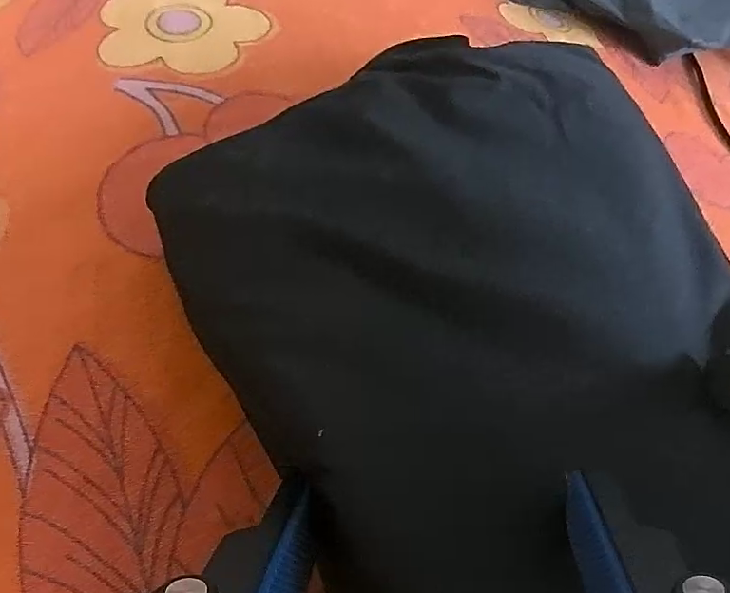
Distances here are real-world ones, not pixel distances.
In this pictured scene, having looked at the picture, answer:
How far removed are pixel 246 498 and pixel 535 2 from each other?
296mm

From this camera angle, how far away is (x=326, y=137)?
0.147m

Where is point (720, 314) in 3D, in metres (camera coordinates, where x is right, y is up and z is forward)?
(0.119, -0.005, 0.171)

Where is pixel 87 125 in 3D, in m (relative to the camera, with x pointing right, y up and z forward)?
(-0.092, 0.056, 0.172)

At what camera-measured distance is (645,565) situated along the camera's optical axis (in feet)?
0.250

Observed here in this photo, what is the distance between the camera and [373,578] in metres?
0.108

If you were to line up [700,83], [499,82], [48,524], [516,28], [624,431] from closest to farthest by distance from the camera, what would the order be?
[48,524] → [624,431] → [499,82] → [516,28] → [700,83]

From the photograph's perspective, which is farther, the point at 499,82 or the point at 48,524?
the point at 499,82

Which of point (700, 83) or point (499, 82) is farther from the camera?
point (700, 83)

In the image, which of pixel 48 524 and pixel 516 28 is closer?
pixel 48 524

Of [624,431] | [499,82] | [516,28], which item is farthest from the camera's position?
[516,28]

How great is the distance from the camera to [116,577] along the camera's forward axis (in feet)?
0.360

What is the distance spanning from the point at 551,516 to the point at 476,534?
1.9cm

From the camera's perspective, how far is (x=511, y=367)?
0.443 ft

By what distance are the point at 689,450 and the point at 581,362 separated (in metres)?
0.044

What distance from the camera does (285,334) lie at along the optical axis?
0.414 ft

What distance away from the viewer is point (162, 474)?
0.409ft

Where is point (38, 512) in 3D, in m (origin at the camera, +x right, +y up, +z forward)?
(-0.076, -0.047, 0.112)

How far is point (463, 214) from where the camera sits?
0.142 meters

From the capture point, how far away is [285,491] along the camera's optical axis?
109 mm

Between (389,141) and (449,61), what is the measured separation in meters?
0.040

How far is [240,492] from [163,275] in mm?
61

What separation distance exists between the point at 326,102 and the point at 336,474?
9.7cm
